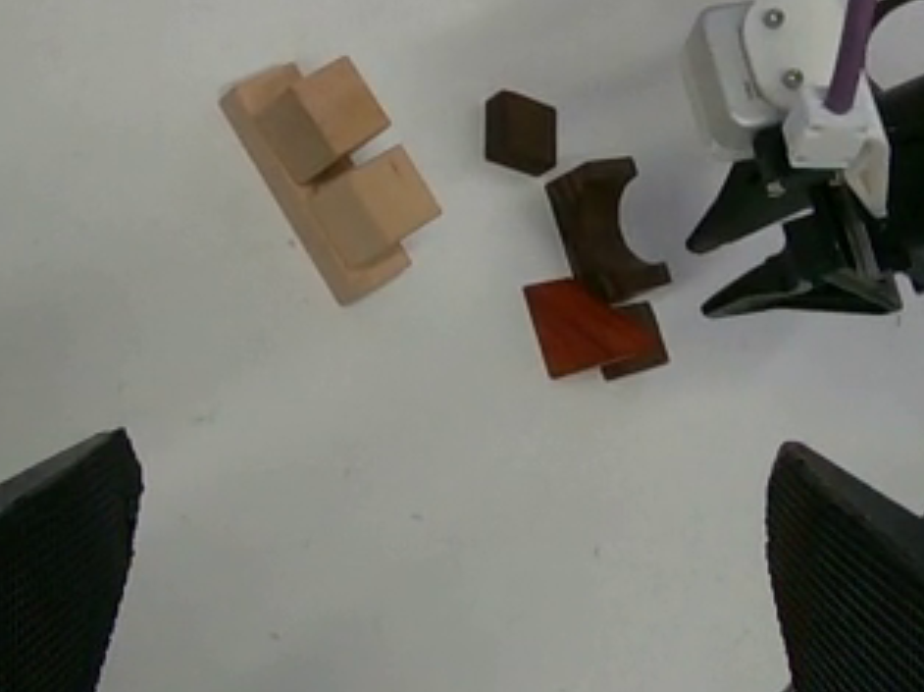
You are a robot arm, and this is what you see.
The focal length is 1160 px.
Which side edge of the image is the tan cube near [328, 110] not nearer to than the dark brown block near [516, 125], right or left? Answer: right
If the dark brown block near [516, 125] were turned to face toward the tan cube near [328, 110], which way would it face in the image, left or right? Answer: left
